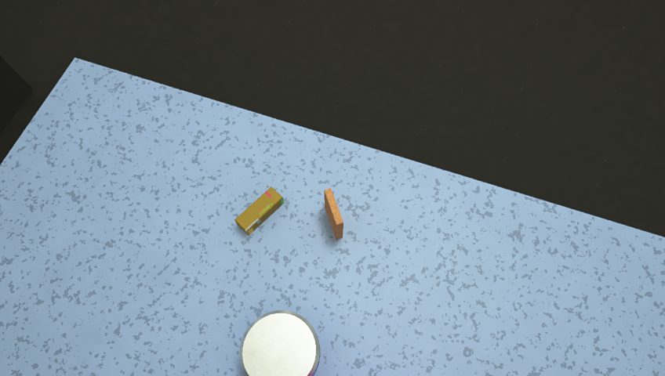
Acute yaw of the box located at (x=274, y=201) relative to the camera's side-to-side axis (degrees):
46°
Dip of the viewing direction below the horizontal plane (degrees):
67°
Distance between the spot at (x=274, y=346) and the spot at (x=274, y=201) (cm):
17 centimetres
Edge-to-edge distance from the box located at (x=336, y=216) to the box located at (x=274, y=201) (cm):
5 centimetres
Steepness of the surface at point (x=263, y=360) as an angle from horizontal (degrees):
0°
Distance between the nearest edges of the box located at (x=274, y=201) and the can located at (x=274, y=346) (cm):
10 centimetres
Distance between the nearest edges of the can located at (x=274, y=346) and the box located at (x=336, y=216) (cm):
10 centimetres
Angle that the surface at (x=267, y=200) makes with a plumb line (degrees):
90°
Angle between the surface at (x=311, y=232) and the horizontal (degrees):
0°
